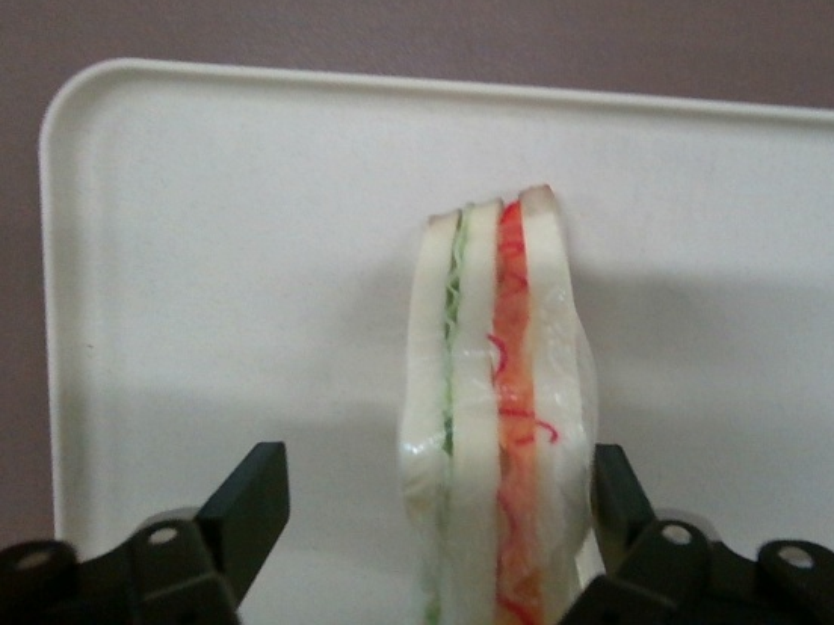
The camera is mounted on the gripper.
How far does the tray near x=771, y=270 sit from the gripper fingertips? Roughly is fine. about 5 in
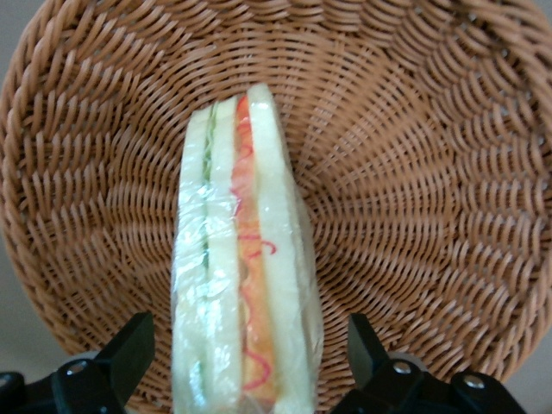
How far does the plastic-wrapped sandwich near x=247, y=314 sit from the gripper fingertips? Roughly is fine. about 2 in
